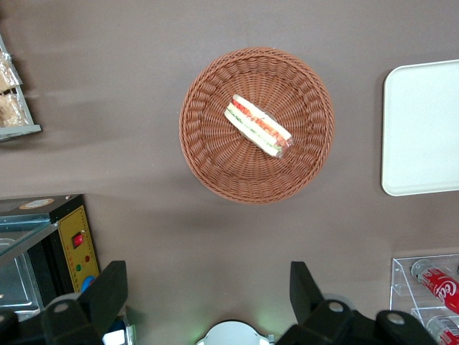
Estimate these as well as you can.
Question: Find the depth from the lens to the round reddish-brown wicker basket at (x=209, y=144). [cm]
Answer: It's about 57.8 centimetres away.

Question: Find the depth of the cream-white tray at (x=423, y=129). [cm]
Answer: It's about 57.0 centimetres away.

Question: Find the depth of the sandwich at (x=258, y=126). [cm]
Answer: It's about 48.4 centimetres away.

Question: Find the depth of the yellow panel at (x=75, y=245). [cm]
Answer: It's about 58.0 centimetres away.

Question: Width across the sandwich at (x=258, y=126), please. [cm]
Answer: Probably around 5.3 centimetres.

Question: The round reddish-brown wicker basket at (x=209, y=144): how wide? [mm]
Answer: About 289 millimetres across.

